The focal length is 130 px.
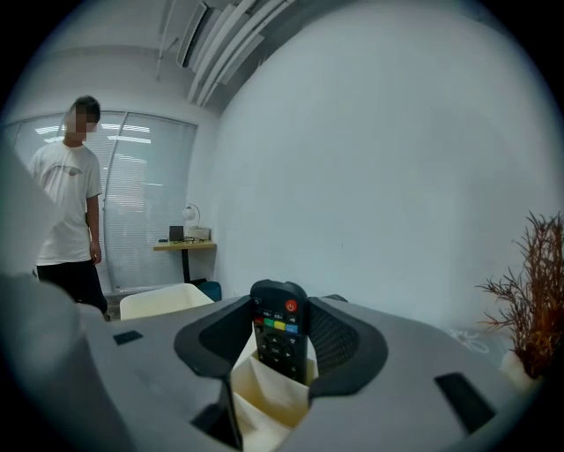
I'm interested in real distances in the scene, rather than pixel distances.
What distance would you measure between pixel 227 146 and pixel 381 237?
146.7 centimetres

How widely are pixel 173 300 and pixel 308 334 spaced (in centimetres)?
22.7

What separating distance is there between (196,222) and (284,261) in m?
1.309

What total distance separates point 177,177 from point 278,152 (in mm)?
1606

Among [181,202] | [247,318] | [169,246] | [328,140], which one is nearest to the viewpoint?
[247,318]

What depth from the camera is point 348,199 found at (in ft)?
1.255

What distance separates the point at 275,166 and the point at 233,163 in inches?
22.92

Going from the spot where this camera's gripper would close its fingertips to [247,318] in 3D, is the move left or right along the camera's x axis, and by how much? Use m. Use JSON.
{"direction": "left", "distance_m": 0.018}

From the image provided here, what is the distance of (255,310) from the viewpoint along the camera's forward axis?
0.095 meters

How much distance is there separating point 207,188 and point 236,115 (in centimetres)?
98.9

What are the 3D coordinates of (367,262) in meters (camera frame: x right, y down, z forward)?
(0.248, 0.088, 0.339)

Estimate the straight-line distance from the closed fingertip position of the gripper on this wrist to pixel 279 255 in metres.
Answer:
0.507

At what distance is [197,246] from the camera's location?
1.211 meters

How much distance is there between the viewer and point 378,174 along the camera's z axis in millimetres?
312

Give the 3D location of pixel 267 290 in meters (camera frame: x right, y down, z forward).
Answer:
(-0.010, 0.043, 0.092)

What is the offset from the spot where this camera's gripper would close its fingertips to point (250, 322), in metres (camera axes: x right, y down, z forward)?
(-0.017, 0.018, -0.015)

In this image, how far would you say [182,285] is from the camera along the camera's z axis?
0.651 ft

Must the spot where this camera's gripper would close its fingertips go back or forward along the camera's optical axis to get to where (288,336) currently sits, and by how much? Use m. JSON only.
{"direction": "back", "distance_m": 0.022}

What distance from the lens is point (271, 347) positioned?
90 millimetres

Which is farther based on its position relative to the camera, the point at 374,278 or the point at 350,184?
the point at 350,184

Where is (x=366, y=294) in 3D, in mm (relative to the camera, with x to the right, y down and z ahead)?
(250, 185, 334)

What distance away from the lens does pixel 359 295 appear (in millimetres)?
347

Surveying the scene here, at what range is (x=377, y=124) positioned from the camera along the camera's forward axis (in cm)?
29.2

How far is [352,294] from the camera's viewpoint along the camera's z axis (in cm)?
36.6

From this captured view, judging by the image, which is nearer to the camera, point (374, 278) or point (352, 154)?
point (374, 278)

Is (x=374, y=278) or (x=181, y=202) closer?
(x=374, y=278)

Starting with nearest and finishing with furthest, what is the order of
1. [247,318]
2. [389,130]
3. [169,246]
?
[247,318] → [389,130] → [169,246]
